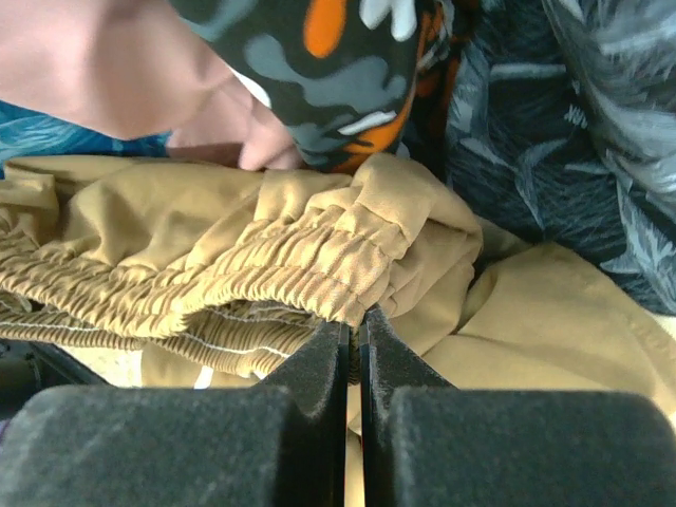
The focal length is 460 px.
the spot at column 297, row 266 compared to the spot at column 98, row 205, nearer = spot at column 297, row 266
the spot at column 47, row 375 depth value (mm) = 485
estimated depth of the spot at column 456, row 75 (mm) = 264
